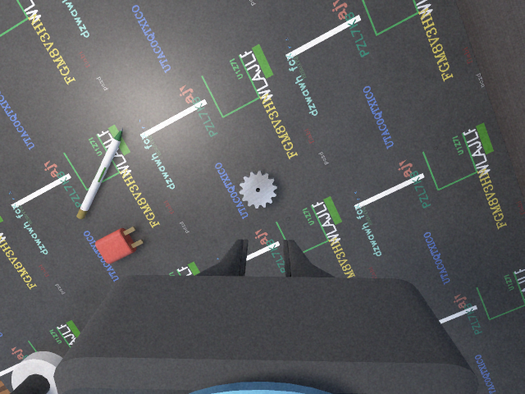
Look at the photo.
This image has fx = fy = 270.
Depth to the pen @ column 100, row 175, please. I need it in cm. 37.5 cm.
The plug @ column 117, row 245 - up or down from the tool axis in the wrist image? Down.
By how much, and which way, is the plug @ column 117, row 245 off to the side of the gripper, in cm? 21.4 cm to the left.
